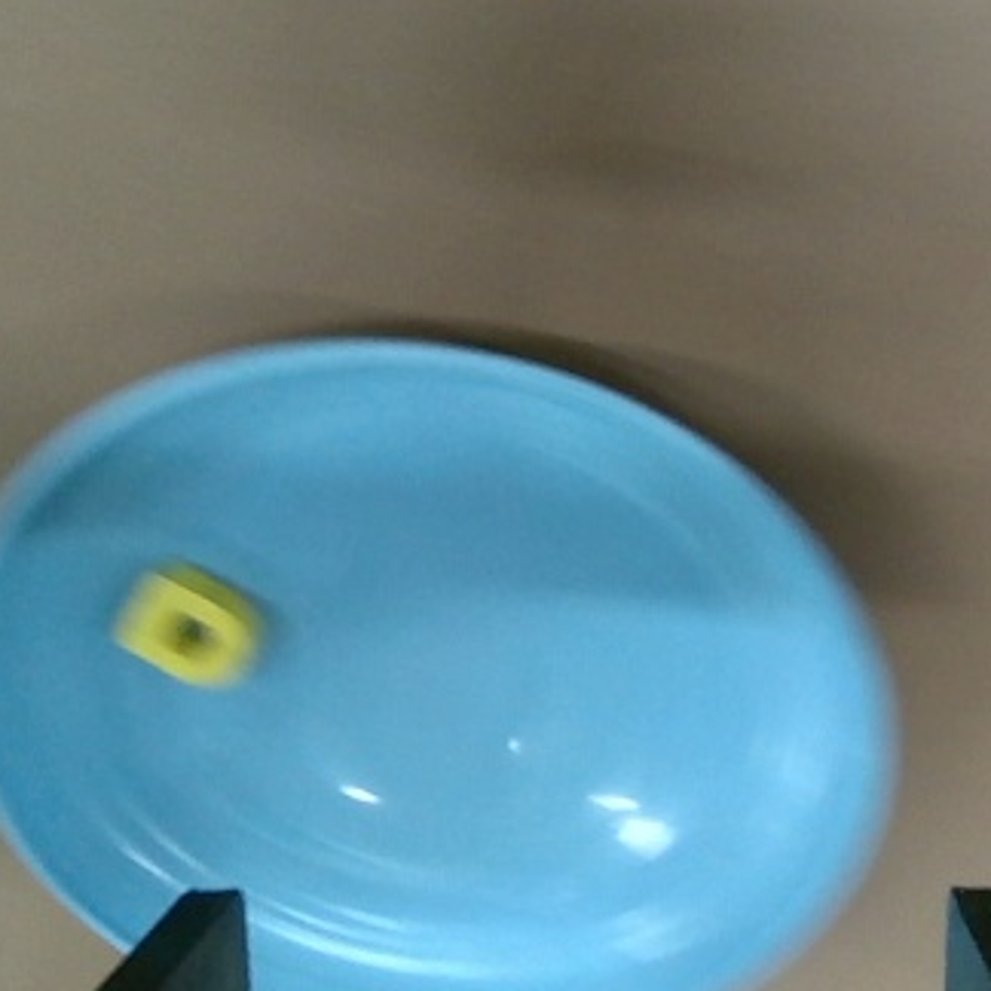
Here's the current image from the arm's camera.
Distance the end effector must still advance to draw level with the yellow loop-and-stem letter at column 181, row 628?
9.8 centimeters
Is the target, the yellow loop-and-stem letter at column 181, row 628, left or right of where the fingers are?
left
